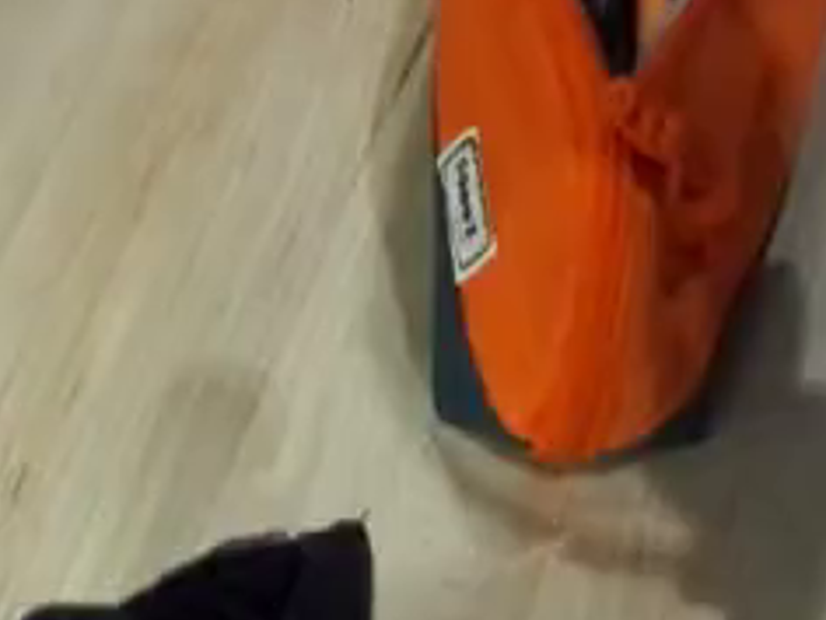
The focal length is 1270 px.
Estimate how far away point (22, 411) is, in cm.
36.9
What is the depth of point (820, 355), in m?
0.366
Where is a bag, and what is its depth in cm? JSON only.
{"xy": [614, 173], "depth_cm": 28.0}
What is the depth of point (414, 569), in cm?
35.2
